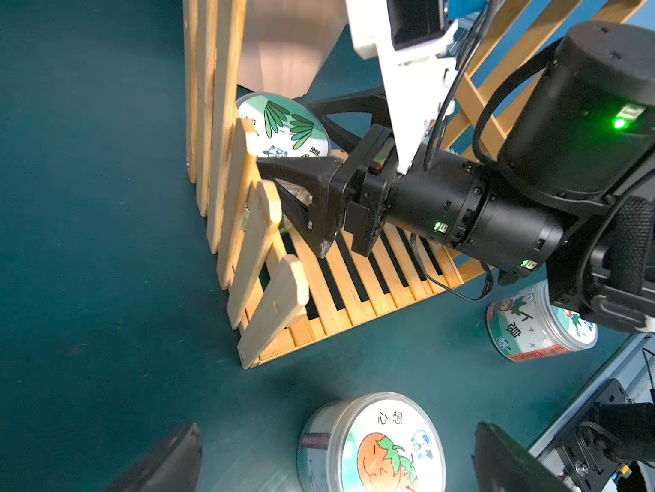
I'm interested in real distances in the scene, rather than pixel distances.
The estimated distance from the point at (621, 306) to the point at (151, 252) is 0.330 meters.
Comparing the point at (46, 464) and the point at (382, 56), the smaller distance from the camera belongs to the point at (382, 56).
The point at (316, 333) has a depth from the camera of 0.262 meters.
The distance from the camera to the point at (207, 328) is 0.246 meters.
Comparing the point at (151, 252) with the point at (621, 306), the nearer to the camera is the point at (621, 306).
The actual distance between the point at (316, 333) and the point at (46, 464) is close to 0.195 meters.
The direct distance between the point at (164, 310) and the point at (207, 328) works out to 0.036 meters.
